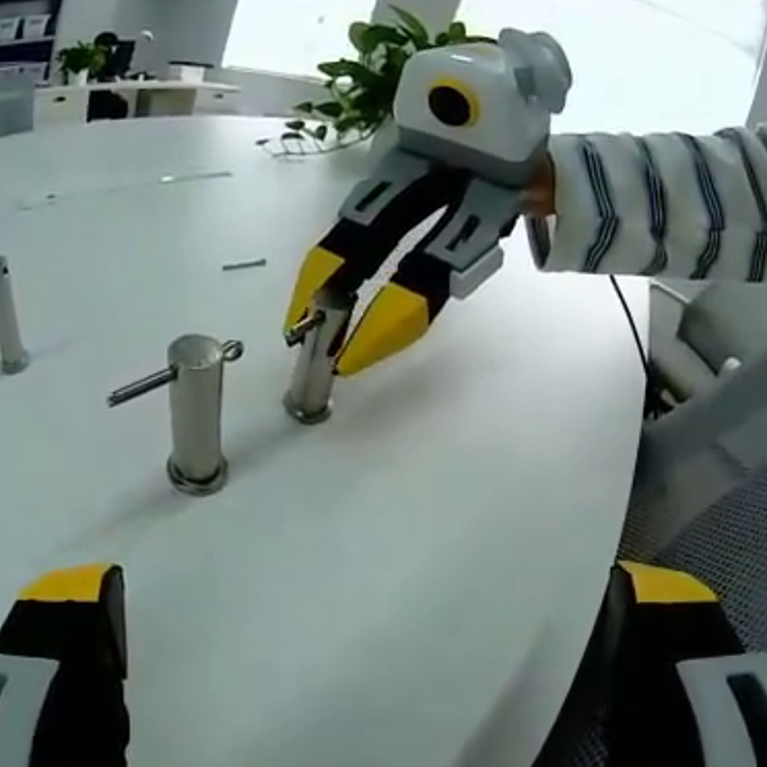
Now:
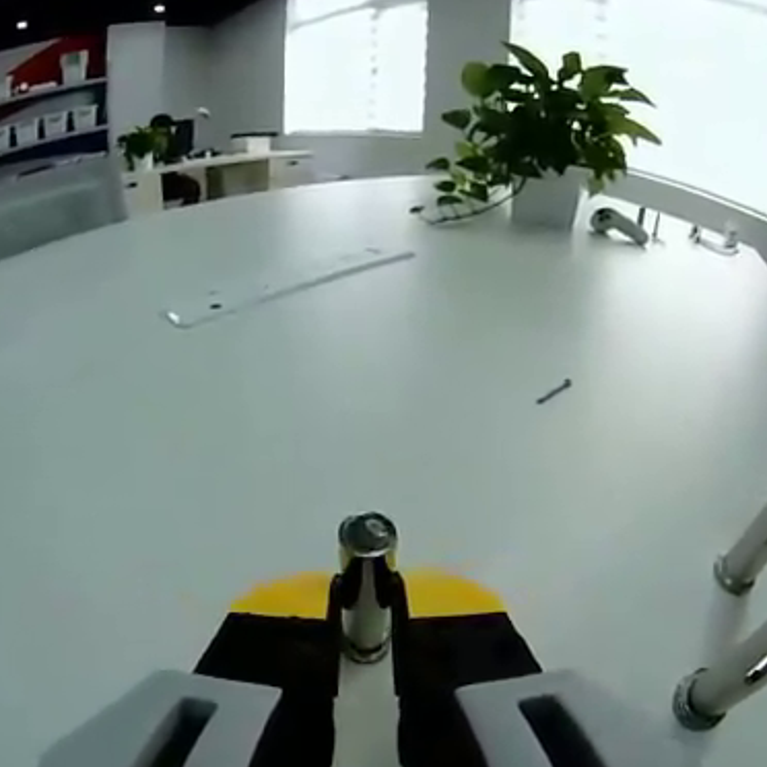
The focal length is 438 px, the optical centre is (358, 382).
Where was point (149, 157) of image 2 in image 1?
[84, 73]
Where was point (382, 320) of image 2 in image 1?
[158, 212]
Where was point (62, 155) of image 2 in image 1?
[6, 62]
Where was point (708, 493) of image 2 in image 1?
hidden
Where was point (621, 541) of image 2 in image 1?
hidden
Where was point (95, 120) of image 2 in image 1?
[44, 30]
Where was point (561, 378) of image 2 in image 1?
[260, 258]
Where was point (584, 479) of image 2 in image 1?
[217, 313]
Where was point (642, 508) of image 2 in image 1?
[253, 339]
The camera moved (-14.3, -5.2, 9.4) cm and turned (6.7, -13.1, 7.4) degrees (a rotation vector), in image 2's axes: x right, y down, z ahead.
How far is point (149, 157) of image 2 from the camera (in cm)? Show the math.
In image 1: (84, 73)
Lens distortion: too large to triangulate
Depth: about 260.3 cm
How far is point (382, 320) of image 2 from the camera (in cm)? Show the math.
In image 1: (158, 212)
Lens distortion: too large to triangulate
Depth: about 34.2 cm
